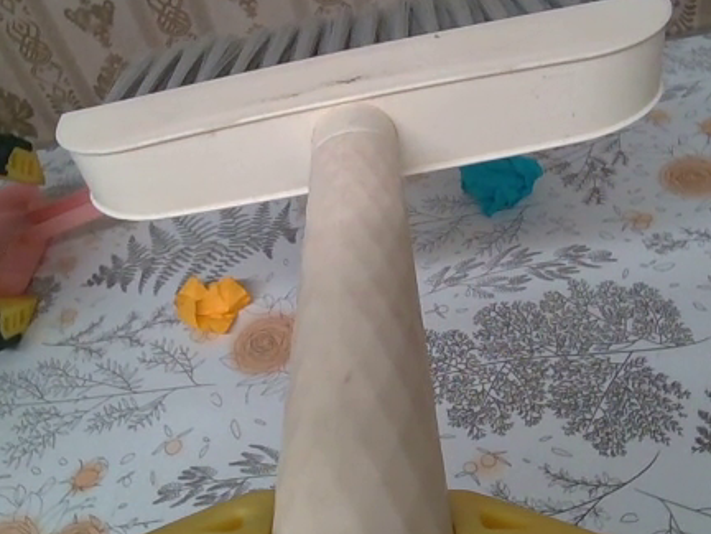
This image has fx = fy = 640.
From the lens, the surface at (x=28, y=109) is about 0.640 m away.
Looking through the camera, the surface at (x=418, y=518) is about 0.075 m away.
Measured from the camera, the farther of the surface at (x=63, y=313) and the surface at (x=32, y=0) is the surface at (x=32, y=0).
